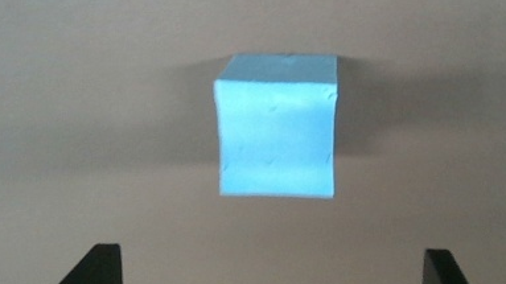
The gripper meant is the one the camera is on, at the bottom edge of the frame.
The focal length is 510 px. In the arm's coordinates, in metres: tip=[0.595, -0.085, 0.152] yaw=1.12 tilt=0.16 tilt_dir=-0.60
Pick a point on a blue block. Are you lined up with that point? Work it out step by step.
Blue block: pixel (276, 126)
Where the gripper would land: (288, 164)
Error right in the image ≈ -0.005 m
Error up in the image ≈ 0.020 m
Image right, in the arm's axes = (cos(yaw), sin(yaw)) = (cos(1.12), sin(1.12)) = (0.436, 0.900)
Image up, in the arm's axes = (-sin(yaw), cos(yaw)) = (-0.900, 0.436)
Move = error right * image right + error up * image up = -0.005 * (0.436, 0.900) + 0.020 * (-0.900, 0.436) = (-0.020, 0.004) m
Goal = tip + move = (0.595, -0.085) + (-0.020, 0.004) = (0.575, -0.081) m
Distance to move = sqrt((-0.020)^2 + 0.004^2) = 0.02040 m
Lined up (within 0.02 m)? 0.02040 >= 0.02, so no
